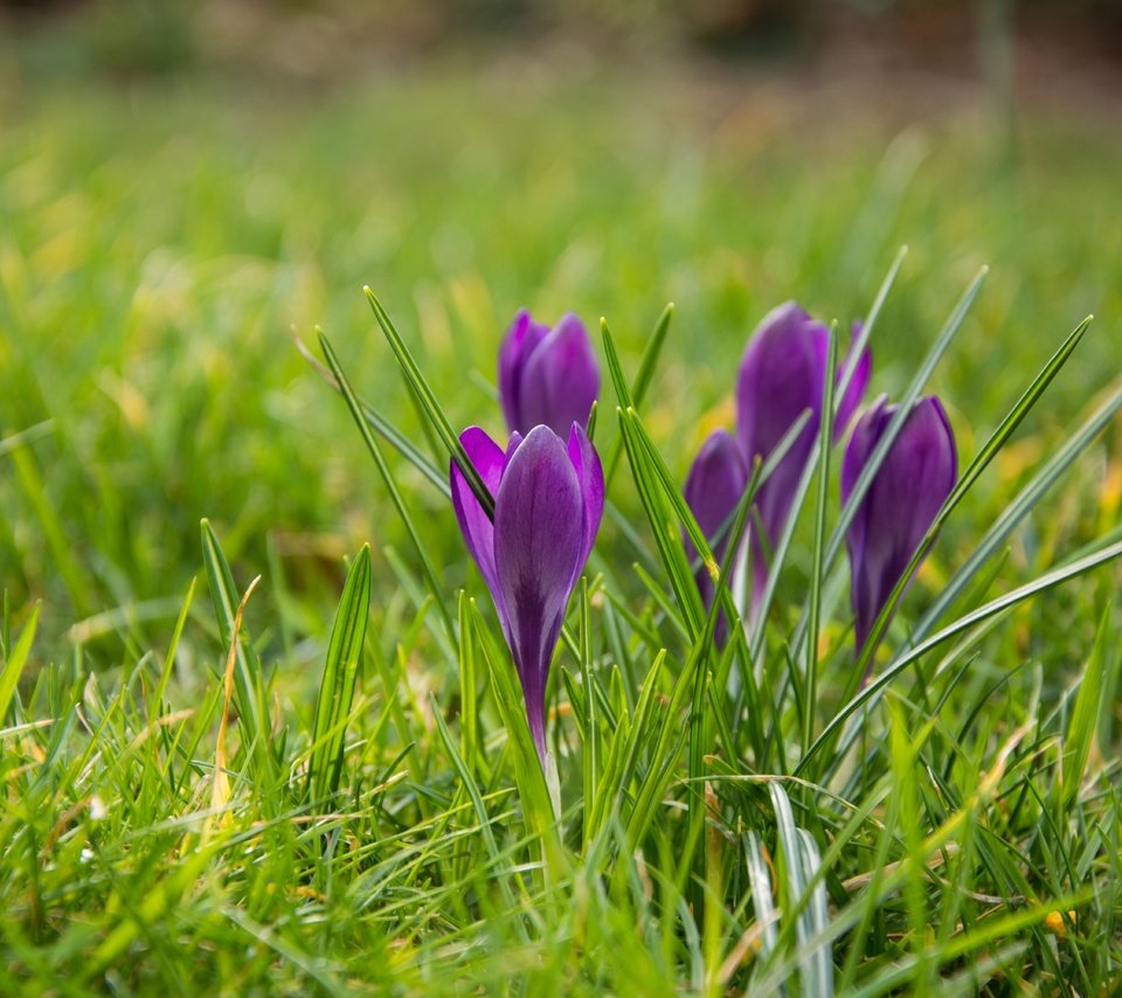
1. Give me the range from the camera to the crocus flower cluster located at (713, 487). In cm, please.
roughly 41.5 cm
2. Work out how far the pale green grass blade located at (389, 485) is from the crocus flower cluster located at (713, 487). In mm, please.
roughly 77 mm
